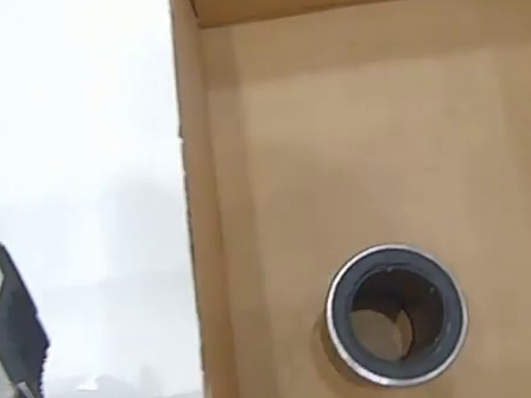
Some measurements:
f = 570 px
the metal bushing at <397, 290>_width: 2.0 inches
